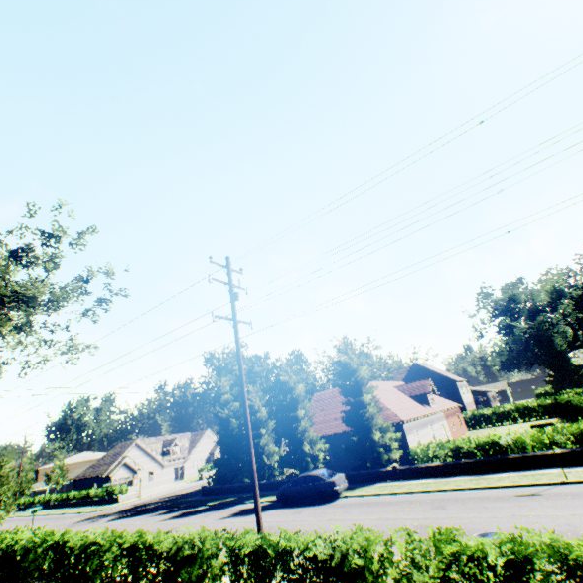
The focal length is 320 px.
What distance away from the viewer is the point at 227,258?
575 inches

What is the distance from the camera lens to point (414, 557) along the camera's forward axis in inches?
258

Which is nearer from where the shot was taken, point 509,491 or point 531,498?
point 531,498

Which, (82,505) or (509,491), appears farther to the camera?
(82,505)

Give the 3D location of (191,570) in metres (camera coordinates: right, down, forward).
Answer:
(-3.13, 8.65, 9.88)

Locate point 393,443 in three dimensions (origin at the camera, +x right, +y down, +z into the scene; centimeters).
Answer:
(741, 1111, 2353)

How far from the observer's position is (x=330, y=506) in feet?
61.3

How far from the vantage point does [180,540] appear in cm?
1042

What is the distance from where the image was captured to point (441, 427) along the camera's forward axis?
115ft

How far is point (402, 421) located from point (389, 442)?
3.02 meters

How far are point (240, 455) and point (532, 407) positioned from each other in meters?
38.8

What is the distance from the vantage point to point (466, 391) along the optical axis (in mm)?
56403

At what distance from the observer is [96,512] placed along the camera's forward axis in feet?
113

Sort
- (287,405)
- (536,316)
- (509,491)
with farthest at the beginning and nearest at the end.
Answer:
(536,316), (287,405), (509,491)

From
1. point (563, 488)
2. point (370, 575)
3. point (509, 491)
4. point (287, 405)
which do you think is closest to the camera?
point (370, 575)

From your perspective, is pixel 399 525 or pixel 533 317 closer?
pixel 399 525

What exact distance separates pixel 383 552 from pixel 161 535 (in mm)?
8297

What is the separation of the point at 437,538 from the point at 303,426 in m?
22.2

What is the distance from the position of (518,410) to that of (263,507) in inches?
1559

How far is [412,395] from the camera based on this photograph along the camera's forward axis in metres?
36.7

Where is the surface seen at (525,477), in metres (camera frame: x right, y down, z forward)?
(11.89, 9.46, 16.61)

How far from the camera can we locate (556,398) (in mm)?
42296

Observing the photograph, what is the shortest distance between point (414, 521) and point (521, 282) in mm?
80243
